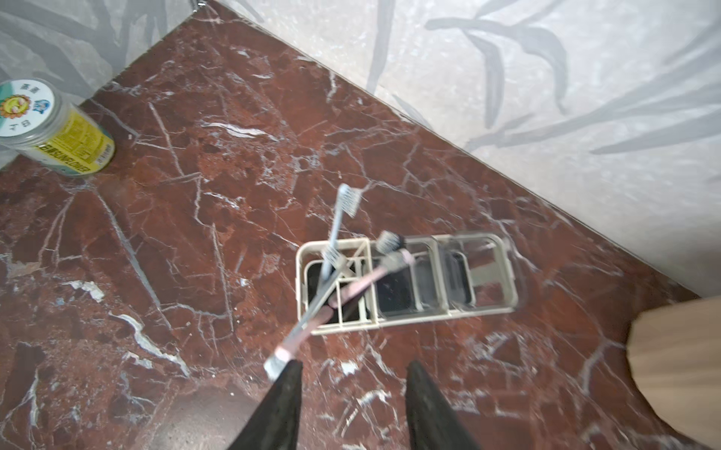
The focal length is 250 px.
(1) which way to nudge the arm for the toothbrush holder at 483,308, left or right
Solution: right
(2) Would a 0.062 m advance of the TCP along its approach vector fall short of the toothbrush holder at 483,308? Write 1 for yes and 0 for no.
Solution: 1
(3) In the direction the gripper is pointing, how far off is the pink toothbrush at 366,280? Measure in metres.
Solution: 0.120 m
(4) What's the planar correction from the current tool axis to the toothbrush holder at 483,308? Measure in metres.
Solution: right: 0.139 m, then down: 0.105 m
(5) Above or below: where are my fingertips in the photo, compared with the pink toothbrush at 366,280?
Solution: below
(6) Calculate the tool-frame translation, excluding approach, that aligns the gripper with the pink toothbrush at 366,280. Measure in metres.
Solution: right: 0.012 m, then down: 0.054 m
